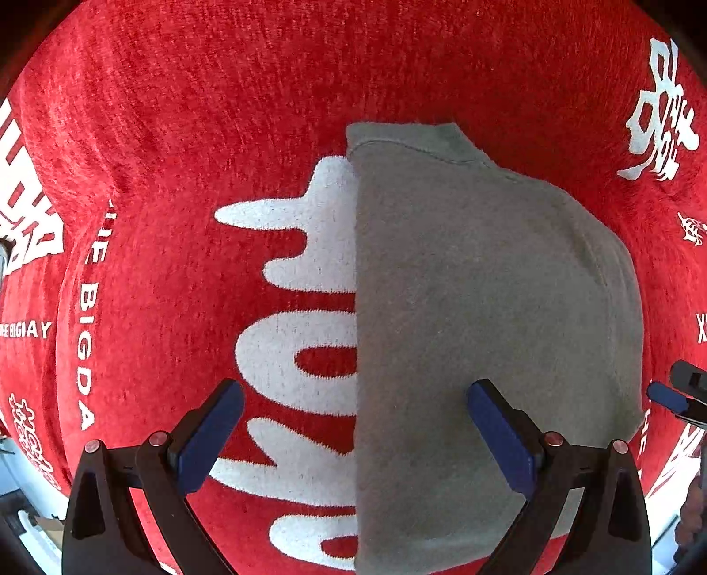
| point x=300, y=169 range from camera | 7.3 in |
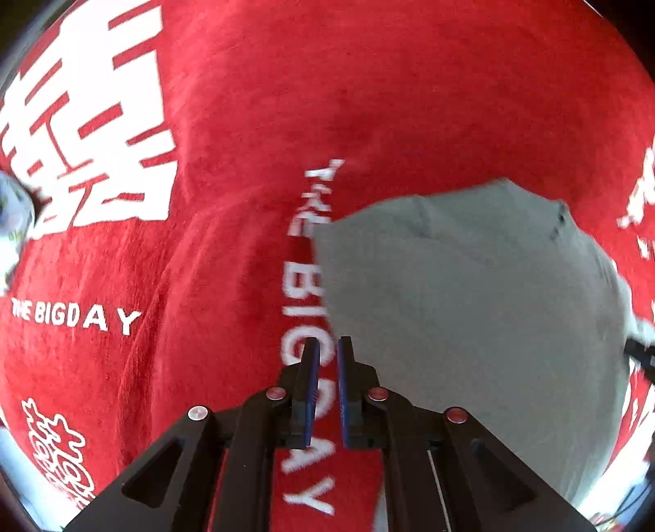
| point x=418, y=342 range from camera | 6.5 in |
